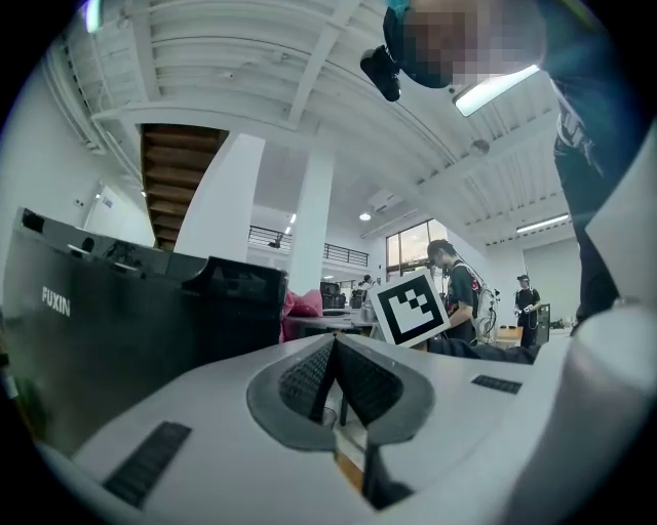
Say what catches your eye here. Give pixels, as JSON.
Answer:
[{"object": "mini fridge", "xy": [104, 329]}]

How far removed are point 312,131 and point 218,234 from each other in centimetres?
153.4

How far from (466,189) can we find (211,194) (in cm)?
323.8

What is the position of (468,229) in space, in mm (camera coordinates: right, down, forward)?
(3028, -617, 2727)

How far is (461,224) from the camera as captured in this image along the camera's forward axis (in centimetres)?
260.0

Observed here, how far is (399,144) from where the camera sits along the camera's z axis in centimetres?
145.3

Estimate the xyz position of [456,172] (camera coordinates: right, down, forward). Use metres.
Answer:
(1.553, -1.050, 1.469)

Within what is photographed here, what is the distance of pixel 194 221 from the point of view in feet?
3.063

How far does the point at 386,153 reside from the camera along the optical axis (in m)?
1.617

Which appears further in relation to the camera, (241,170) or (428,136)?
(241,170)

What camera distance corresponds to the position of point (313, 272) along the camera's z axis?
1.027 m

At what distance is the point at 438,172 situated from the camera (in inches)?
66.84

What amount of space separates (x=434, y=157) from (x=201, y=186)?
2.470 meters

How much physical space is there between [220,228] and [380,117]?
212.1 cm

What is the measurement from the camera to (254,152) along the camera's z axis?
6.579 feet

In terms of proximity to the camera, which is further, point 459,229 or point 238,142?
point 459,229

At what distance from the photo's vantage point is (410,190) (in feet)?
6.138

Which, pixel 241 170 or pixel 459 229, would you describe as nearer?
pixel 241 170
